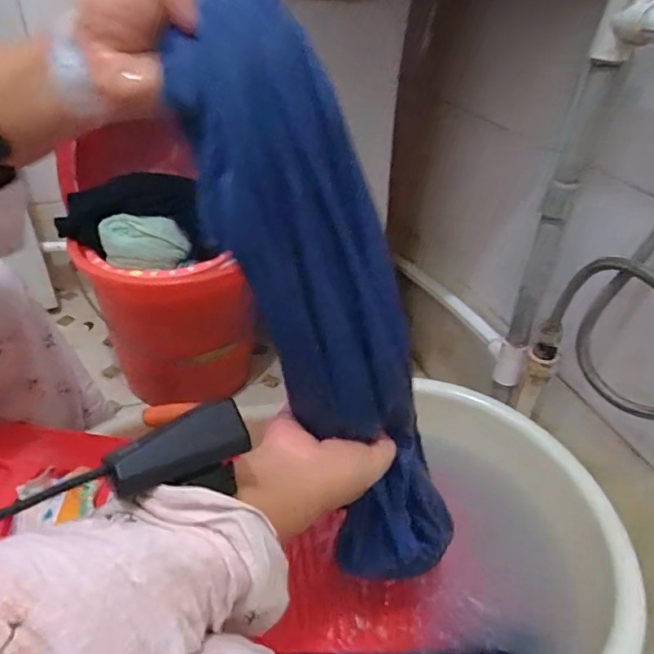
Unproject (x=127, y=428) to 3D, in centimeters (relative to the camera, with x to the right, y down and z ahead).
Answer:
(-23.9, 12.1, 58.2)

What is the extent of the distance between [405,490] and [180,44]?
35.7cm

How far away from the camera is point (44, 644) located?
0.165 metres

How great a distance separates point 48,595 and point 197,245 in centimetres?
59.2

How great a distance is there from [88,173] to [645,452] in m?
1.029

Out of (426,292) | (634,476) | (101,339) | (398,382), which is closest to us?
(398,382)

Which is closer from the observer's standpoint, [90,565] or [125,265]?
[90,565]

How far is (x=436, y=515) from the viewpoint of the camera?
43.9cm

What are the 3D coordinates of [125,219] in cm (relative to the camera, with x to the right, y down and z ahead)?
(-29.3, -15.5, 70.6)

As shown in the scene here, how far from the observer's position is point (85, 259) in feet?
2.367

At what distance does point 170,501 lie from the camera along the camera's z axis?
9.00 inches

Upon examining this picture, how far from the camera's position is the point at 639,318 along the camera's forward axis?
51.0 centimetres

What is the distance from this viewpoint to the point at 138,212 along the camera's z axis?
2.346 ft

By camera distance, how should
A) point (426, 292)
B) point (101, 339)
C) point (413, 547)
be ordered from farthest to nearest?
point (101, 339) → point (426, 292) → point (413, 547)

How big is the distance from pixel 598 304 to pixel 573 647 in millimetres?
343

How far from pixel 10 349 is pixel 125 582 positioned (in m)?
0.357

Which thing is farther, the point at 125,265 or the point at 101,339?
the point at 101,339

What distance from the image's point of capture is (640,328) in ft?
1.685

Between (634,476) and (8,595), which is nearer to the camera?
(8,595)

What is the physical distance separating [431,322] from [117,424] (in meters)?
0.570

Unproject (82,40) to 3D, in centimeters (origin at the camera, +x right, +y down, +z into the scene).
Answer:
(-13.8, -16.2, 27.5)

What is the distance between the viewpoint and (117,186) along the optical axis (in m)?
0.736

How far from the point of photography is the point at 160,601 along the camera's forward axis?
0.195 m
